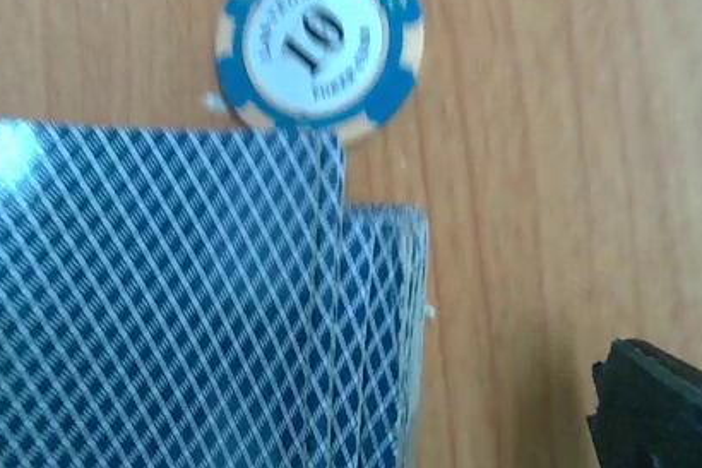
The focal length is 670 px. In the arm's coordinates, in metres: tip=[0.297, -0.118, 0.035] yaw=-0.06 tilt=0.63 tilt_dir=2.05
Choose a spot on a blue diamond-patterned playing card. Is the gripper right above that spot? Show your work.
Blue diamond-patterned playing card: at (156, 264)
Where the gripper would land: (279, 388)
Offset right in the picture: about -0.017 m
Offset up in the picture: about 0.017 m
Picture right, in the arm's axes = (cos(yaw), sin(yaw)) = (cos(-0.06), sin(-0.06)) = (0.998, -0.060)
Picture up, in the arm's axes = (-sin(yaw), cos(yaw)) = (0.060, 0.998)
Move = offset right * picture right + offset up * picture up = -0.017 * (0.998, -0.060) + 0.017 * (0.060, 0.998) = (-0.016, 0.018) m
New position = tip + move = (0.297, -0.118) + (-0.016, 0.018) = (0.281, -0.100) m
Length of the move = sqrt((-0.016)^2 + 0.018^2) = 0.024 m
Lined up (within 0.02 m)? 0.024 >= 0.02, so no
